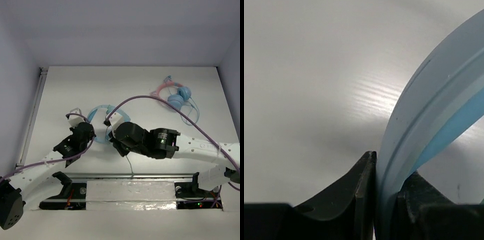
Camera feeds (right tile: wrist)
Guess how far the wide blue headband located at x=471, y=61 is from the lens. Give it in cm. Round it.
Looks like 8 centimetres.
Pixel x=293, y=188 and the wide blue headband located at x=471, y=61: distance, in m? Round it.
Roughly 0.18 metres.
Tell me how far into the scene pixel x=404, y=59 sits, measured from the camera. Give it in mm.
263 millimetres.
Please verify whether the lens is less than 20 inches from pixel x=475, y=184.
Yep.
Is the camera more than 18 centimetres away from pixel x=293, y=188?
Yep.
